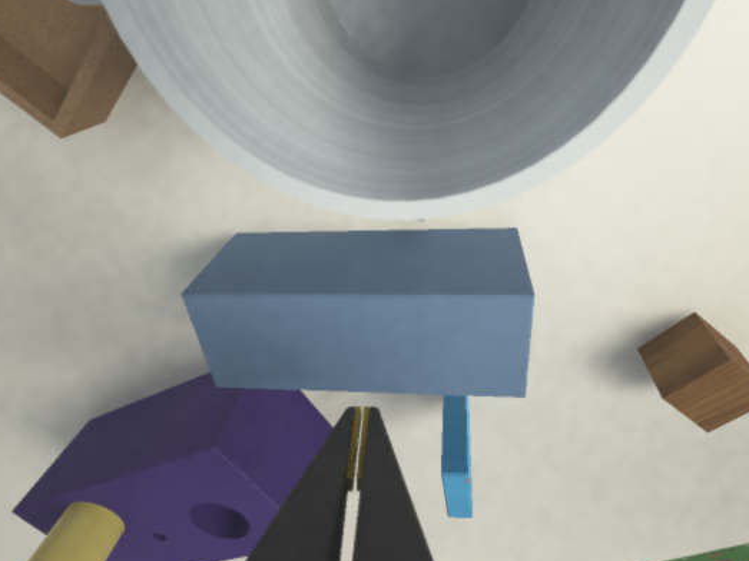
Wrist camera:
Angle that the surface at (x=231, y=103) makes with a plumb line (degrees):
1
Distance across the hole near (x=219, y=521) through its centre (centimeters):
2.8
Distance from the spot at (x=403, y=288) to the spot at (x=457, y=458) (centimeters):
7.1
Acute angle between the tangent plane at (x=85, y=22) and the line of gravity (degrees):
90
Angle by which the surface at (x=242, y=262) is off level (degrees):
90
